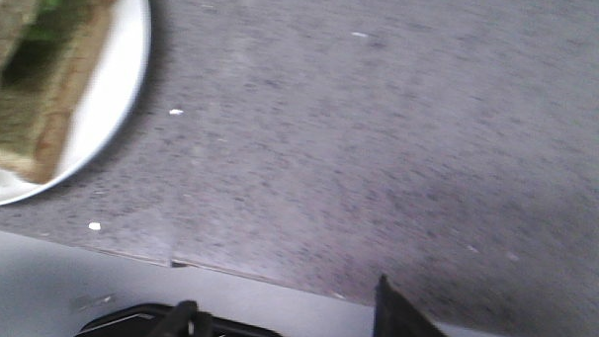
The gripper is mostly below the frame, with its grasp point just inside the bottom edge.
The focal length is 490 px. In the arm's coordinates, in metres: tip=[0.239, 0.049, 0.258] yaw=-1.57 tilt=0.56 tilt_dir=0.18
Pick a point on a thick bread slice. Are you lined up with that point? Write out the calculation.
Thick bread slice: at (24, 134)
Spot straight below the gripper: (322, 310)
Offset right in the picture ≈ -0.157 m
Offset up in the picture ≈ 0.097 m
Picture right, in the arm's axes = (cos(yaw), sin(yaw)) = (cos(-1.57), sin(-1.57)) = (0.001, -1.000)
Picture up, in the arm's axes = (-sin(yaw), cos(yaw)) = (1.000, 0.001)
Move = offset right · picture right + offset up · picture up = -0.157 · (0.001, -1.000) + 0.097 · (1.000, 0.001) = (0.097, 0.157) m
Goal = tip + move = (0.239, 0.049) + (0.097, 0.157) = (0.336, 0.206) m
Length of the move = √(0.097² + 0.157²) = 0.185 m
Lined up (within 0.02 m)? 0.185 ≥ 0.02, so no
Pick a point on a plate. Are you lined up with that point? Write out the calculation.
Plate: at (101, 112)
Spot straight below the gripper: (322, 310)
Offset right in the picture ≈ -0.120 m
Offset up in the picture ≈ 0.113 m
Picture right, in the arm's axes = (cos(yaw), sin(yaw)) = (cos(-1.57), sin(-1.57)) = (0.001, -1.000)
Picture up, in the arm's axes = (-sin(yaw), cos(yaw)) = (1.000, 0.001)
Move = offset right · picture right + offset up · picture up = -0.120 · (0.001, -1.000) + 0.113 · (1.000, 0.001) = (0.113, 0.120) m
Goal = tip + move = (0.239, 0.049) + (0.113, 0.120) = (0.352, 0.169) m
Length of the move = √(0.113² + 0.120²) = 0.165 m
Lined up (within 0.02 m)? 0.165 ≥ 0.02, so no
